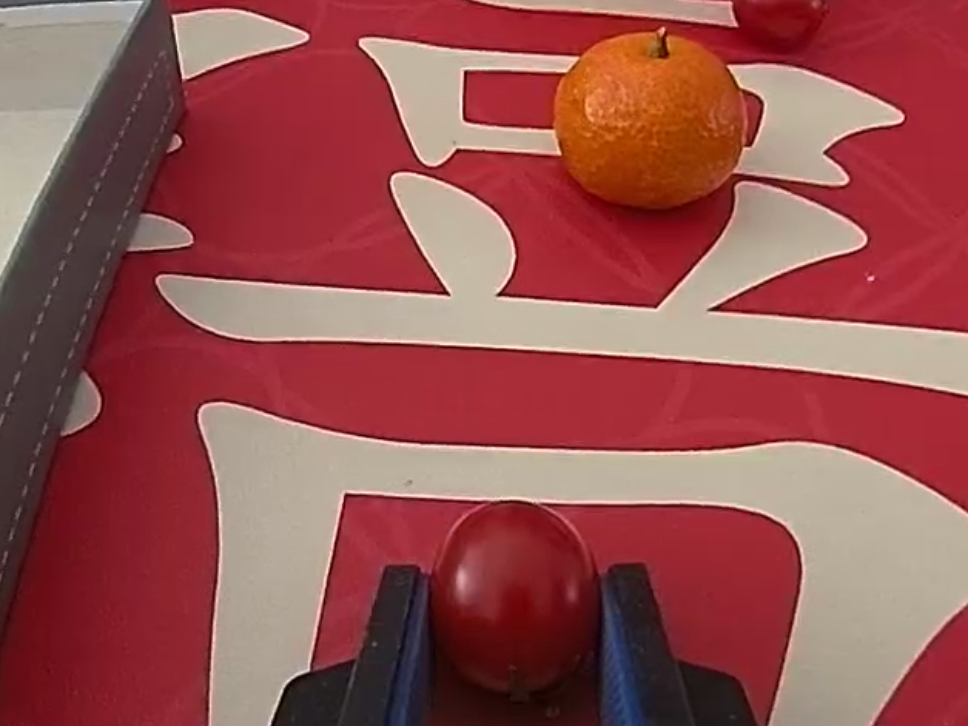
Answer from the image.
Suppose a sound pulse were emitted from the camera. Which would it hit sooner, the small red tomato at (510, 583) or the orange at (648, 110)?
The small red tomato.
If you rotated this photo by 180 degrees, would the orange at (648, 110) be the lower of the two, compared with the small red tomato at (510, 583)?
Yes.
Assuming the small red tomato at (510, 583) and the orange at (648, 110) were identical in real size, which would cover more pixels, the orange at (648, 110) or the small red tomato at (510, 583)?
The small red tomato.
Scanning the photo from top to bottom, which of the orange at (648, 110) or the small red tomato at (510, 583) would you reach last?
The small red tomato.
